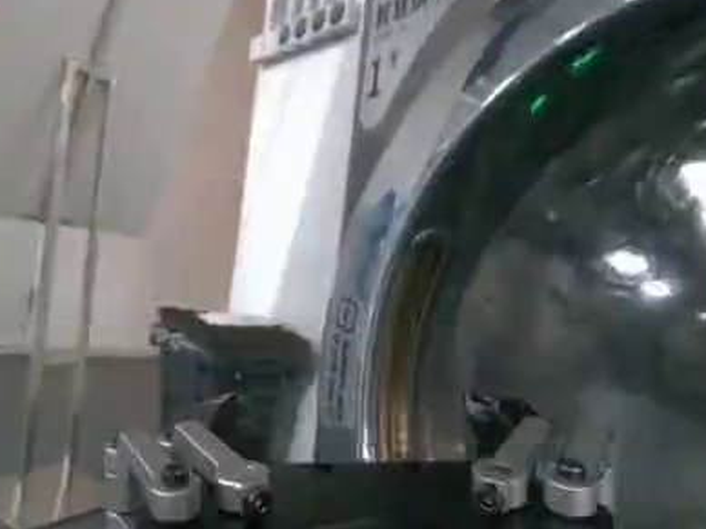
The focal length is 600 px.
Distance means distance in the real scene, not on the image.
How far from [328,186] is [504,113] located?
4.787 feet

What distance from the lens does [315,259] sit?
1815 mm

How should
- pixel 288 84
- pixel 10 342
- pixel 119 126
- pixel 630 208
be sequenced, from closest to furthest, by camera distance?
1. pixel 630 208
2. pixel 119 126
3. pixel 288 84
4. pixel 10 342

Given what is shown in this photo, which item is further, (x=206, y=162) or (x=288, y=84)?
(x=206, y=162)

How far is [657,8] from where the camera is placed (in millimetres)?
311

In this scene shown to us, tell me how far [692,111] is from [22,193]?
1398mm

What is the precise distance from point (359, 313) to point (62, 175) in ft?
3.801

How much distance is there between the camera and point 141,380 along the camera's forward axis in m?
2.671

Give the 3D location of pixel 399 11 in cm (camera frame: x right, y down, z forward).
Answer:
(3.7, -20.6, 49.3)

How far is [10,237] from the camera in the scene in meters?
2.912

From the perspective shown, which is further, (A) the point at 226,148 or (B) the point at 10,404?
(A) the point at 226,148

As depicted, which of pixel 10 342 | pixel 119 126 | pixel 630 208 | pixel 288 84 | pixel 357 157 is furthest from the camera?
pixel 10 342

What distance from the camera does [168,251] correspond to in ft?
10.185

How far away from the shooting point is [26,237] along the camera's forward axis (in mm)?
2957

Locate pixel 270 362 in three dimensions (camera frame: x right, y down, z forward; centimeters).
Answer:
(-22.8, 26.8, 163.9)

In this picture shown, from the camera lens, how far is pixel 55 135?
1.373 meters

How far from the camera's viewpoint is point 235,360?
1565mm

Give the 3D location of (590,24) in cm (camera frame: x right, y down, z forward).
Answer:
(12.8, -12.9, 33.0)

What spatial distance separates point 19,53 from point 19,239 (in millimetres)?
1964

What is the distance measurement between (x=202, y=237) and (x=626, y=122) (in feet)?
9.834

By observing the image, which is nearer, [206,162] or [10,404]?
[10,404]

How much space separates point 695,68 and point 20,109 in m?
1.354

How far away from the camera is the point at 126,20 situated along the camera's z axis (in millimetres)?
1425
